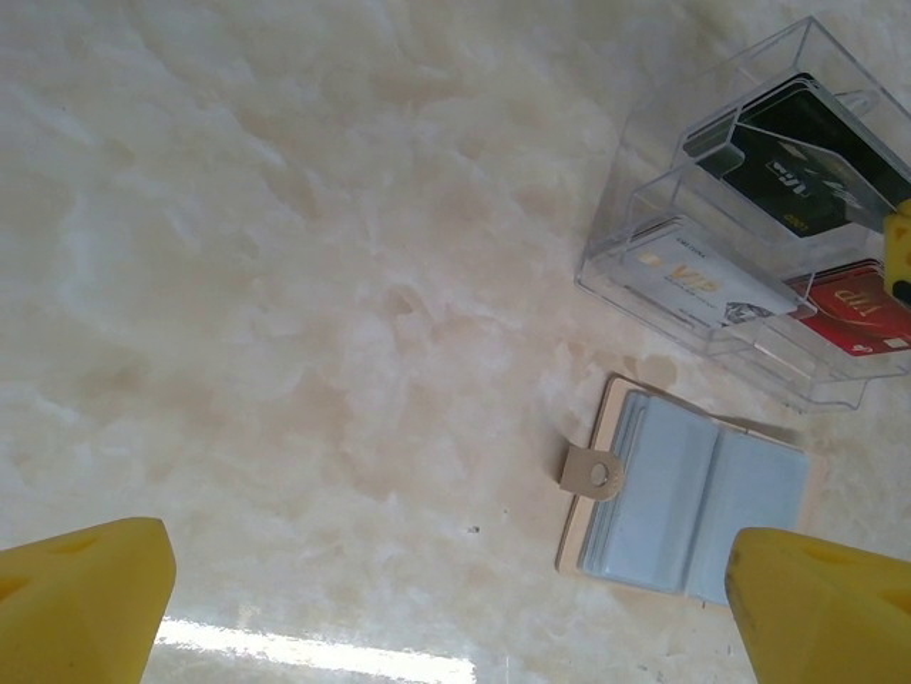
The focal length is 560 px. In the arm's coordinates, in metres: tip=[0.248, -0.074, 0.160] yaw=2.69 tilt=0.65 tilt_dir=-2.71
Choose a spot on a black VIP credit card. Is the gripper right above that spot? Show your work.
Black VIP credit card: pixel (802, 157)
Going straight down, the gripper lands at: (289, 439)
Gap right in the picture ≈ 0.192 m
Gap up in the picture ≈ 0.119 m
Picture right, in the arm's axes = (cos(yaw), sin(yaw)) = (cos(2.69), sin(2.69)) = (-0.900, 0.436)
Picture up, in the arm's axes = (-sin(yaw), cos(yaw)) = (-0.436, -0.900)
Move = gap right × picture right + gap up × picture up = 0.192 × (-0.900, 0.436) + 0.119 × (-0.436, -0.900) = (-0.225, -0.023) m
Target = tip + move = (0.248, -0.074) + (-0.225, -0.023) = (0.023, -0.097) m
Distance to move = √((-0.225)² + (-0.023)²) = 0.226 m
Lined up (within 0.02 m)? 0.226 ≥ 0.02, so no
